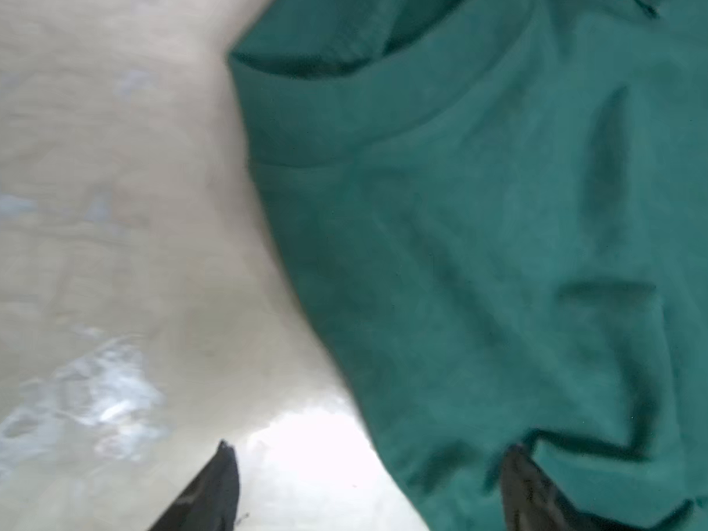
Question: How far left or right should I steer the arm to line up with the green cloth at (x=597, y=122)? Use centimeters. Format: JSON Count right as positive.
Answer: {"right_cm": 9.7}

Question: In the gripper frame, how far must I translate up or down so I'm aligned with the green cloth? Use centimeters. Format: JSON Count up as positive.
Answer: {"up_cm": 5.7}

